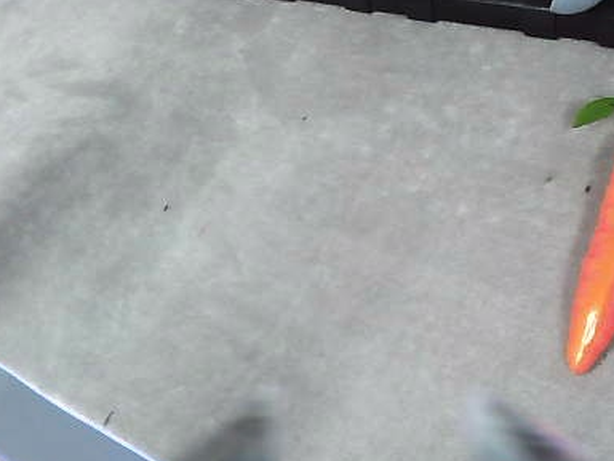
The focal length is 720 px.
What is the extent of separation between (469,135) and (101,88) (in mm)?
344

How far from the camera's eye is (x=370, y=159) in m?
0.493

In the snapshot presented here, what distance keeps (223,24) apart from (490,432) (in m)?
0.568

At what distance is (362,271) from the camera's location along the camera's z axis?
1.471 ft

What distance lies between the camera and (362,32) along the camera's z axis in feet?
1.841

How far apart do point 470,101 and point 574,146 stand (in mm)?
81

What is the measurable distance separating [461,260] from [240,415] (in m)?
0.162

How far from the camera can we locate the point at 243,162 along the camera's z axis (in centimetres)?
54.0

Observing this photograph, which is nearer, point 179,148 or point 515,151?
point 515,151

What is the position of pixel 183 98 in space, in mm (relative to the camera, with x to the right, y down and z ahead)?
(-99, -106, 606)

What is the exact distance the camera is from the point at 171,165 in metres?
0.570

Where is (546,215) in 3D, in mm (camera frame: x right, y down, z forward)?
(142, -9, 418)

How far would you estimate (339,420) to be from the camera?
0.405 metres

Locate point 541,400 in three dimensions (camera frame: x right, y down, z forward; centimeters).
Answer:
(12.3, 8.9, 36.5)

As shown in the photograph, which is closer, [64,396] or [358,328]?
[358,328]

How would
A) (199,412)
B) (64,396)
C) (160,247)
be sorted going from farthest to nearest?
(160,247) → (64,396) → (199,412)

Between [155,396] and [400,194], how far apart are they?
0.203 m

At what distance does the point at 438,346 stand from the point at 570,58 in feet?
0.708

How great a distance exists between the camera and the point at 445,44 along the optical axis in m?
0.520

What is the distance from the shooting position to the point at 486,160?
45.5 centimetres

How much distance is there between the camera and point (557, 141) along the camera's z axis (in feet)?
1.447

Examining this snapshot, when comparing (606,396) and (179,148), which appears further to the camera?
(179,148)

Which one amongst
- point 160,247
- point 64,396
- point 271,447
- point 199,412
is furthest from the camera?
point 160,247
